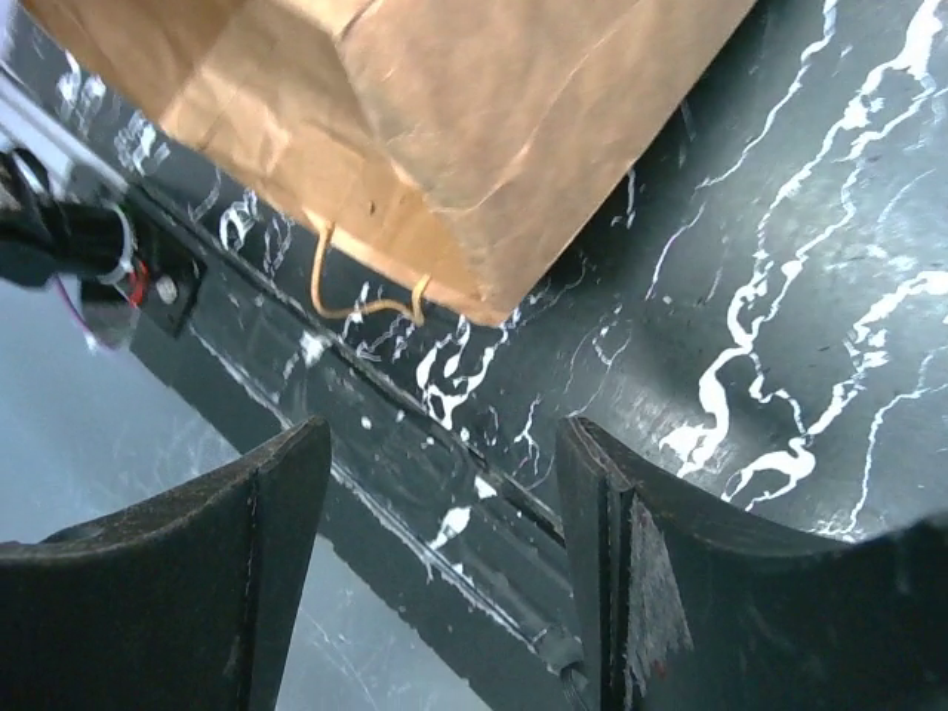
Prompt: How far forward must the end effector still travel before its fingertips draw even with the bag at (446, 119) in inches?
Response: 2.0

